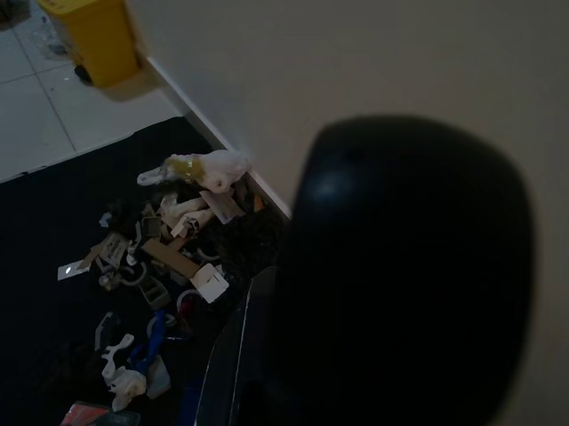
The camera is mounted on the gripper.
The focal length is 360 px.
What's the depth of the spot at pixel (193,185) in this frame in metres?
approximately 0.929 m
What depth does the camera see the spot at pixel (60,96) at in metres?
approximately 1.368 m
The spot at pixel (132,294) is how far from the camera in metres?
approximately 0.863 m
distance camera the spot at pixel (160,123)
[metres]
approximately 1.269 m
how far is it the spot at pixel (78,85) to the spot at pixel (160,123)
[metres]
approximately 0.442 m
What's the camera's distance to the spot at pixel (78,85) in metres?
approximately 1.416 m
